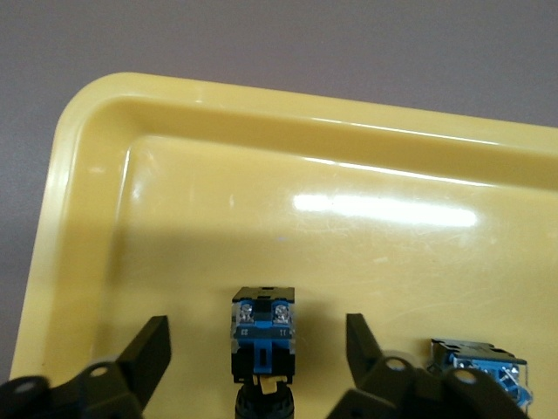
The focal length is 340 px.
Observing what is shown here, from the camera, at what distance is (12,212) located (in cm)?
19.7

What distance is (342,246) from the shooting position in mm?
187

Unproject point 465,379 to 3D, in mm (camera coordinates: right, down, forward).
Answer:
(56, 51, 101)

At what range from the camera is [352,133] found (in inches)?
6.53

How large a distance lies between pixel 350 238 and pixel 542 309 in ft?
0.36

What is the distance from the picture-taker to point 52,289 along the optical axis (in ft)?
0.55

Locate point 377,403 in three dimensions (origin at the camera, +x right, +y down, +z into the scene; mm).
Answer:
(25, 50, 88)

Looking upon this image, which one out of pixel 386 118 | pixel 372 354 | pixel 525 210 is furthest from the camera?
pixel 525 210

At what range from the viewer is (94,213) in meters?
0.18

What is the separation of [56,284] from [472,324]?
0.22 metres

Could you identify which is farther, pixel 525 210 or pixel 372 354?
pixel 525 210

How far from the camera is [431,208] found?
0.610ft

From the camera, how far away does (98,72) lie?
20.2 centimetres

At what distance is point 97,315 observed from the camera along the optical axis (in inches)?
7.42

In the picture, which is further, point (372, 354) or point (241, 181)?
point (241, 181)

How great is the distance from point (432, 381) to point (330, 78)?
0.16 metres

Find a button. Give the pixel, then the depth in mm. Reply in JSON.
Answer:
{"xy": [261, 336], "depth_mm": 144}

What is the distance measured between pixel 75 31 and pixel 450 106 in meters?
0.23
